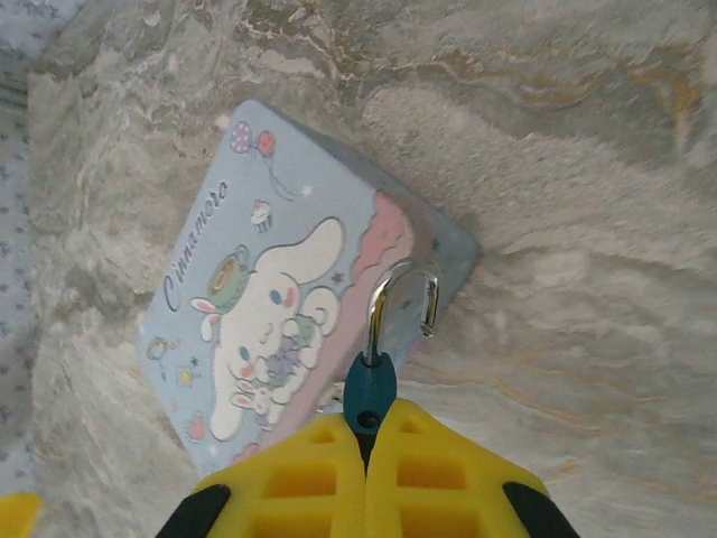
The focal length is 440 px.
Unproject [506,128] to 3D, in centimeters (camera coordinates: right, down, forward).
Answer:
(7.3, -7.0, 21.6)

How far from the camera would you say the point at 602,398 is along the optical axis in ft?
0.609

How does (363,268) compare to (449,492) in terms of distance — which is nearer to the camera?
(449,492)

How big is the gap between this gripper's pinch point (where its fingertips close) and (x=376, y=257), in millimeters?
85

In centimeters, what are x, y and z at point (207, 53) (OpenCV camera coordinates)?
(-12.9, -18.4, 36.9)

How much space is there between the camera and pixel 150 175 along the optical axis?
415 mm

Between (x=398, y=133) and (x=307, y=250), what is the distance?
0.105 m

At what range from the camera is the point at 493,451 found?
8.35 inches

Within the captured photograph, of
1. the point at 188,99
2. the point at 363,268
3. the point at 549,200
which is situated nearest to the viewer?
the point at 363,268

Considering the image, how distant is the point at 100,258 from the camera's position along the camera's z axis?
18.44 inches

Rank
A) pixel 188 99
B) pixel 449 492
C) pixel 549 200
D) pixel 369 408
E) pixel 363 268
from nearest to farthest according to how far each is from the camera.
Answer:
pixel 449 492 < pixel 369 408 < pixel 363 268 < pixel 549 200 < pixel 188 99

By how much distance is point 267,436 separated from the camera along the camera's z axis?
0.198 metres

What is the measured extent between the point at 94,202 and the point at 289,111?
0.306 m

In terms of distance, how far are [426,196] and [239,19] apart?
0.232 m

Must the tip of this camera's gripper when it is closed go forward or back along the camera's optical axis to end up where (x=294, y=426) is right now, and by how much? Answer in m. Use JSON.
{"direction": "forward", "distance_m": 0.096}

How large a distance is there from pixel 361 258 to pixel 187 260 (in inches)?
4.63

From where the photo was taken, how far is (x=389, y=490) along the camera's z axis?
62 millimetres

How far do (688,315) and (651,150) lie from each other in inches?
2.69

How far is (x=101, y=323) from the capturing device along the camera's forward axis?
0.460m

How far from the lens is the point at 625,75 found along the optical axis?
186 mm

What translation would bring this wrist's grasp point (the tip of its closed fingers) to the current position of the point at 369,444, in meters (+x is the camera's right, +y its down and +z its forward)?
(0.001, -0.005, -0.016)

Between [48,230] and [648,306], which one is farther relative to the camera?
[48,230]

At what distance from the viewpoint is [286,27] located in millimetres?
313

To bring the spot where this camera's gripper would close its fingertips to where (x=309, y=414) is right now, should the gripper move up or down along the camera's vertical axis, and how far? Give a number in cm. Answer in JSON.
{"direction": "down", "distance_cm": 2.6}

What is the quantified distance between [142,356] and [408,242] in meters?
0.193

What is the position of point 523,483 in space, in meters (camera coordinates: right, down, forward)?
(0.024, 0.031, 0.063)
